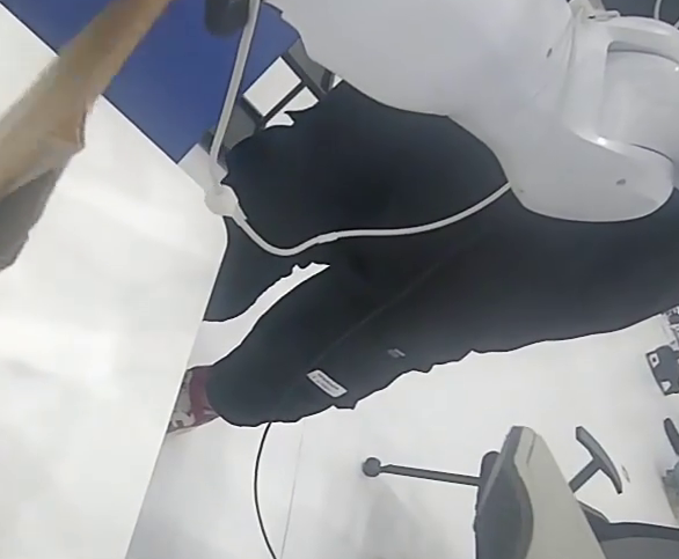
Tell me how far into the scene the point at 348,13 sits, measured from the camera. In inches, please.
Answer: 9.9 in
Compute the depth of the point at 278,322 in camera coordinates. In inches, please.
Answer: 33.7 in
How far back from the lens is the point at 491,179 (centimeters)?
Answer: 62.2 cm
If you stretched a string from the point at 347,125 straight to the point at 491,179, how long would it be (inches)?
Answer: 7.5 in
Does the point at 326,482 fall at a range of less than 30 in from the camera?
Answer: no
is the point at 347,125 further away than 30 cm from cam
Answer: yes
